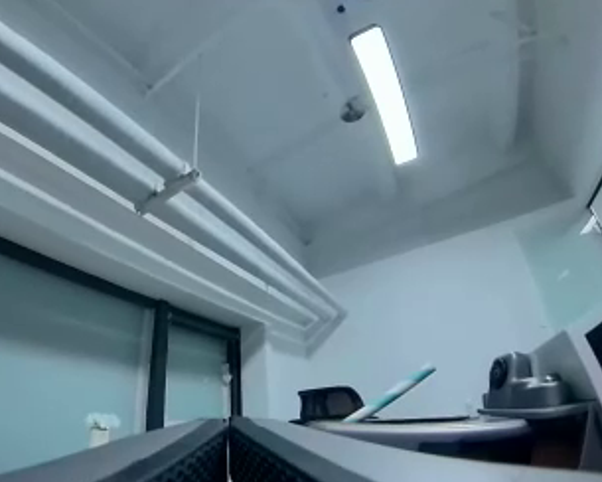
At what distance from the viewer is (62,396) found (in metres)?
1.001

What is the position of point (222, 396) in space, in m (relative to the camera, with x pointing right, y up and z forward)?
(-0.570, -1.219, 2.080)

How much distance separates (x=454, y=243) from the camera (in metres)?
3.071

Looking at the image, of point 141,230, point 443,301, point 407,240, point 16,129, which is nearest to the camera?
point 16,129

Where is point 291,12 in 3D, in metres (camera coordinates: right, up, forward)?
(0.014, 1.505, 1.750)

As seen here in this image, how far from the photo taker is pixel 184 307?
6.350 ft

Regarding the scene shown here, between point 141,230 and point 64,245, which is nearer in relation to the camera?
point 64,245

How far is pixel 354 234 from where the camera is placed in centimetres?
358.4

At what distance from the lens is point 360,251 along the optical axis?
3.450 m

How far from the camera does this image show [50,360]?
1.012 meters

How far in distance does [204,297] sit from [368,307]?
73.43 inches

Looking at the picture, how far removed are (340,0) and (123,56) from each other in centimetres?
155.8

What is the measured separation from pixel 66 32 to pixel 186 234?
1493 millimetres

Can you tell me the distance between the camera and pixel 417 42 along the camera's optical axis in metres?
2.186

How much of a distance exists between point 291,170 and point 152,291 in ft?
6.083

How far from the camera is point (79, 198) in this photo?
113.1 centimetres

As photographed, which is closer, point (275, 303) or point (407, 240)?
point (275, 303)

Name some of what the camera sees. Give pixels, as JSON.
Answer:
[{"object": "straw", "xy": [397, 394]}]
